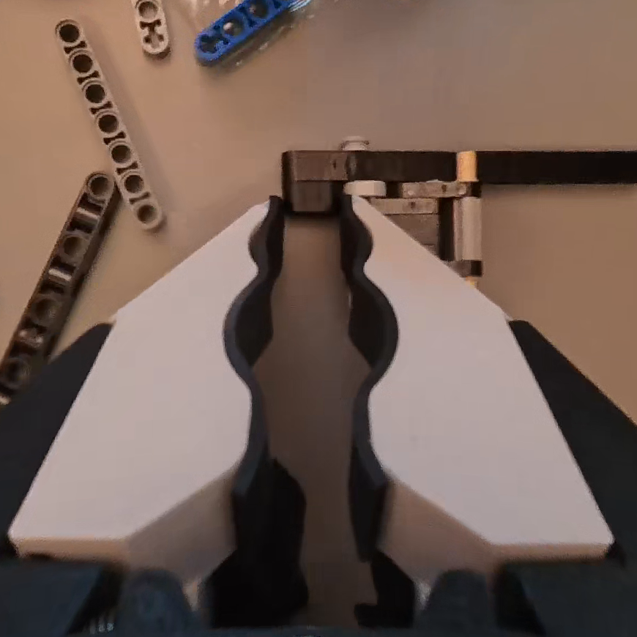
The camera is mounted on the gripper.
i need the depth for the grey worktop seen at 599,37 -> 16.4 centimetres
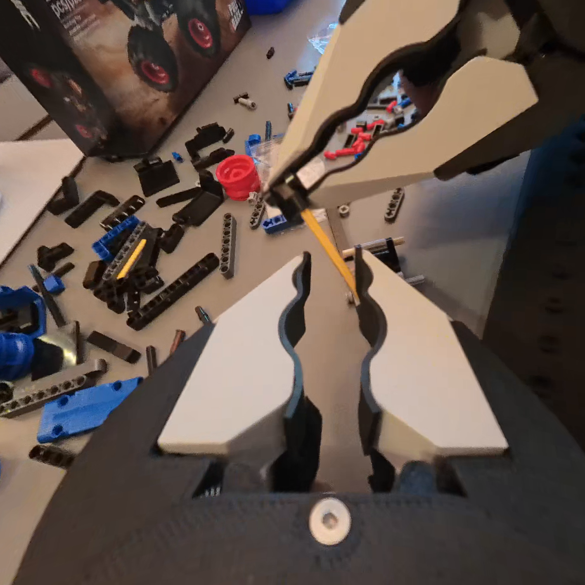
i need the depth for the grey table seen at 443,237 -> 20.6 centimetres
